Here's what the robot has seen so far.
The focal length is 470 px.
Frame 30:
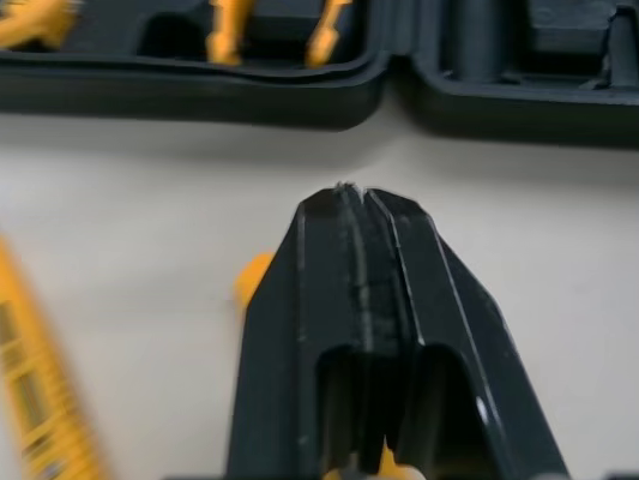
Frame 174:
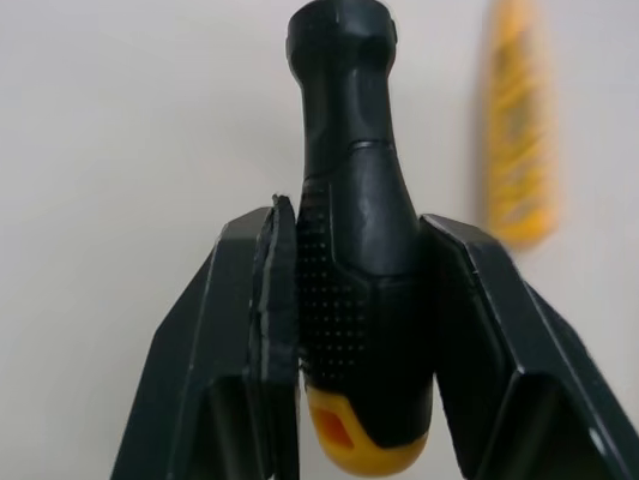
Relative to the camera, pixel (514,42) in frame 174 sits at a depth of 17.7 cm.
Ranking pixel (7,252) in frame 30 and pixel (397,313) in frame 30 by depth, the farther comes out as pixel (7,252) in frame 30.
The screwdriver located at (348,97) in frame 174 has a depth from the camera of 8.4 cm.
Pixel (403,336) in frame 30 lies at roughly 5.9 cm from the camera.
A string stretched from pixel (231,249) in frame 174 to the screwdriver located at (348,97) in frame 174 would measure 3.6 cm.
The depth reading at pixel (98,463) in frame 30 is 12.7 cm.
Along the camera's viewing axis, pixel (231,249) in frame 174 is 6.7 cm out.
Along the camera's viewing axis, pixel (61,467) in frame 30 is 12.5 cm out.
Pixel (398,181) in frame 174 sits 8.1 cm from the camera.
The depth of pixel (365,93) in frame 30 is 15.7 cm.
